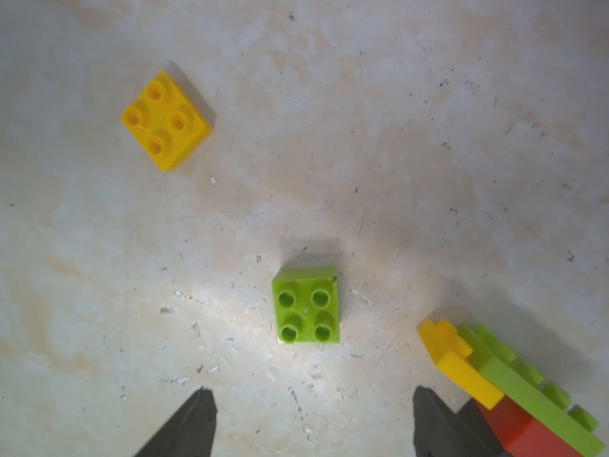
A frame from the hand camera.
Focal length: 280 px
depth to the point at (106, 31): 15 cm
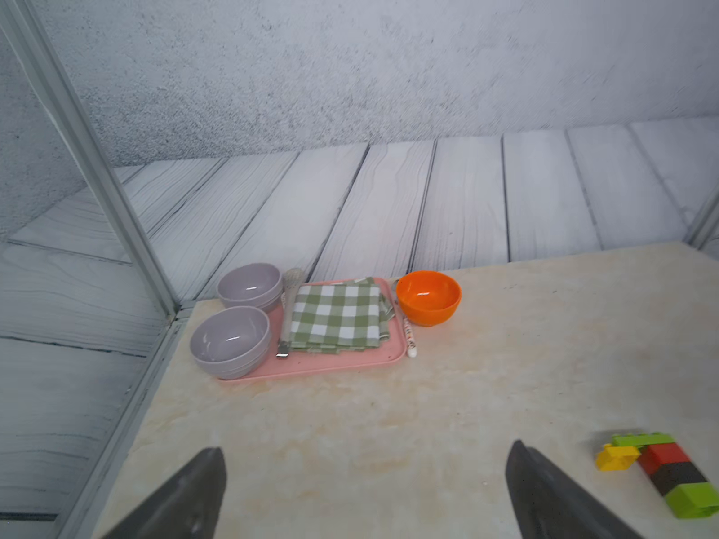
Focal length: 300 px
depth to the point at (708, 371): 42 cm
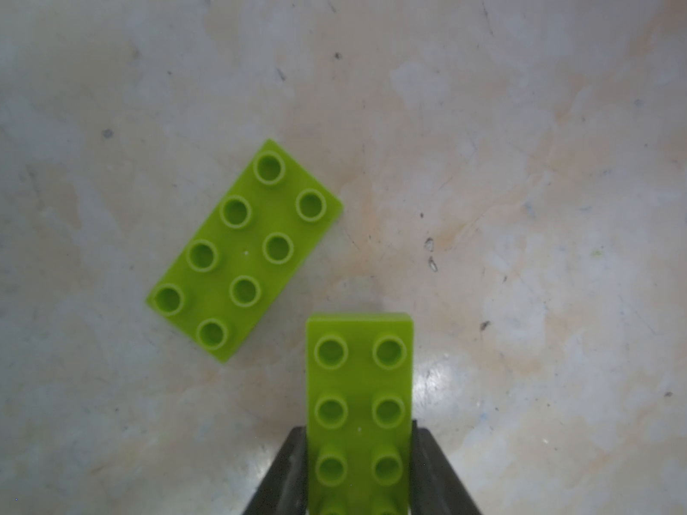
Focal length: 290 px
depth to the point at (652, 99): 10 cm
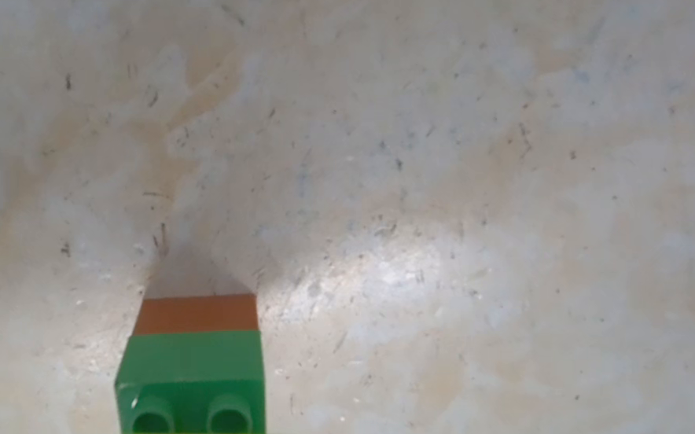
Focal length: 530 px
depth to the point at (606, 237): 16 cm
